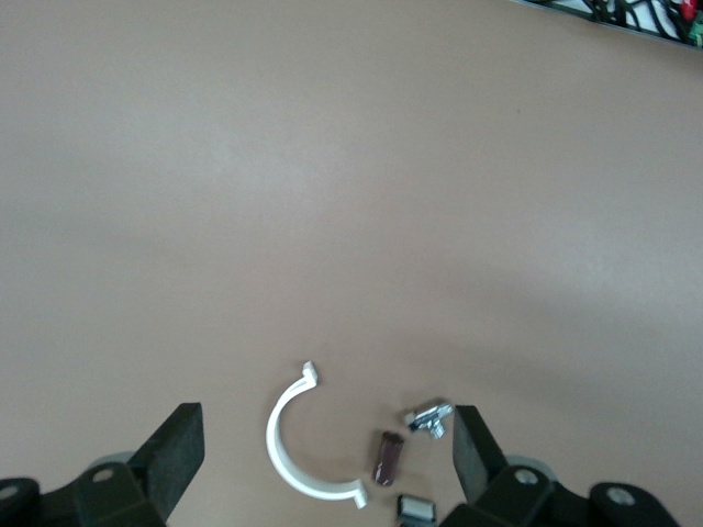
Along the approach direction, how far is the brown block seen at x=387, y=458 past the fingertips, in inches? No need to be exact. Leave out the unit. 14
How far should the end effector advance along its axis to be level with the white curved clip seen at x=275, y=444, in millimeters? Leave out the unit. 370
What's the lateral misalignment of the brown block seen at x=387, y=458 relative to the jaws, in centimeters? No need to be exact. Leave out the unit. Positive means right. +5
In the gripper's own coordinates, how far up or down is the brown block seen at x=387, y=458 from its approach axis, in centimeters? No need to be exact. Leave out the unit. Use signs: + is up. -21
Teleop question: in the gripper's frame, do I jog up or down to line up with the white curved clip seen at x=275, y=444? down
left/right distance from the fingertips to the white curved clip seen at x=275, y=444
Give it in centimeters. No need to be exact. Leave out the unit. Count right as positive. -9
